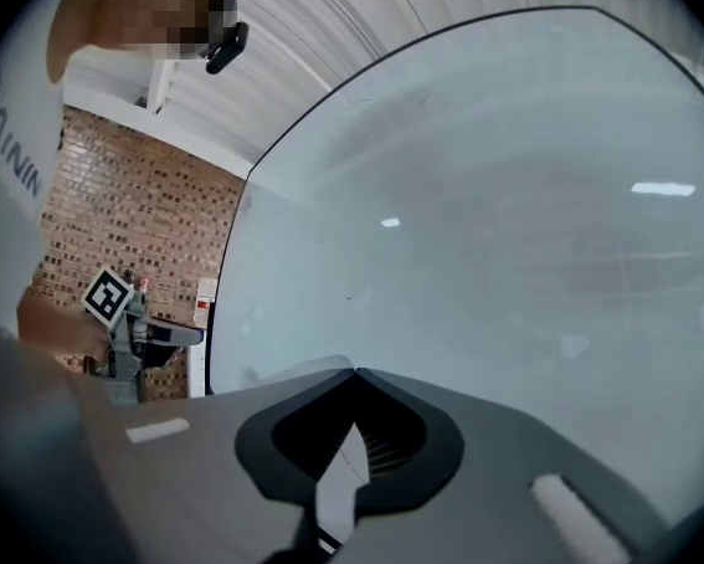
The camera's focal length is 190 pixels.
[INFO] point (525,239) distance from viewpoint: 0.10 m
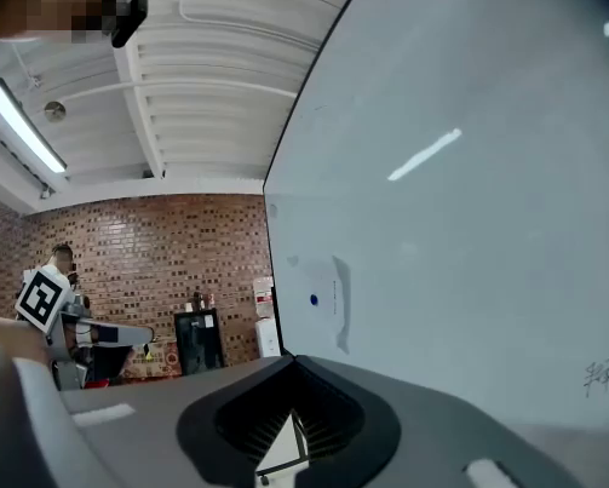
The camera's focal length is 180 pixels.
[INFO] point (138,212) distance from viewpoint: 1.73 m
